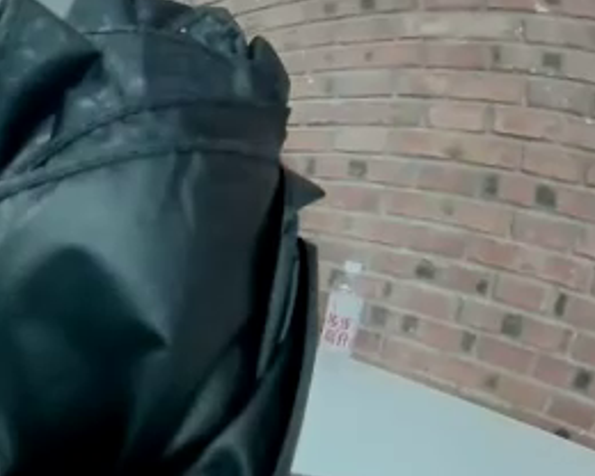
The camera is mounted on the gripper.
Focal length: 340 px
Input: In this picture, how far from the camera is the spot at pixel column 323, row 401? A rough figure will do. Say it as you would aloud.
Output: sixty centimetres
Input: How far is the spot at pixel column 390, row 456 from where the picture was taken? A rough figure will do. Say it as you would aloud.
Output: forty-nine centimetres
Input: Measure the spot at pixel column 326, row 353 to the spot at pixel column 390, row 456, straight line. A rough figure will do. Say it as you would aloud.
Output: twenty-five centimetres
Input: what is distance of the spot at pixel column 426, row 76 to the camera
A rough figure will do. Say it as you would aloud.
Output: seventy centimetres
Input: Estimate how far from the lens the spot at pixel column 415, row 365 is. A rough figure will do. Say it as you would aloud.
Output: seventy-four centimetres
